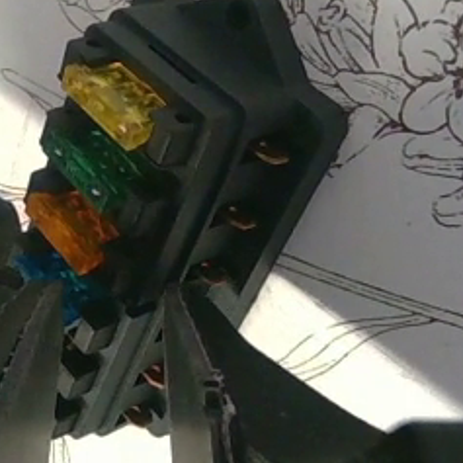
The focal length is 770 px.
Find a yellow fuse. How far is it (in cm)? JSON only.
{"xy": [114, 98], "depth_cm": 13.1}
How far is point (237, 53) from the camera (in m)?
0.14
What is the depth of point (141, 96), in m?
0.13
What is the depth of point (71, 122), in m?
0.14
